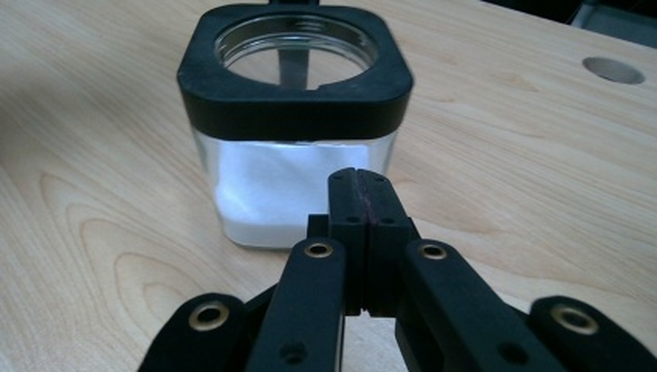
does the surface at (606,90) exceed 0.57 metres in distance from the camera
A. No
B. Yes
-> A. No
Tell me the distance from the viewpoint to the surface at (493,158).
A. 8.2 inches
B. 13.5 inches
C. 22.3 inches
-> A. 8.2 inches
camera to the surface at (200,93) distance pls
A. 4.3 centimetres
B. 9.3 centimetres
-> B. 9.3 centimetres
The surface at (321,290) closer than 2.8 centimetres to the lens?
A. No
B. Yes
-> A. No
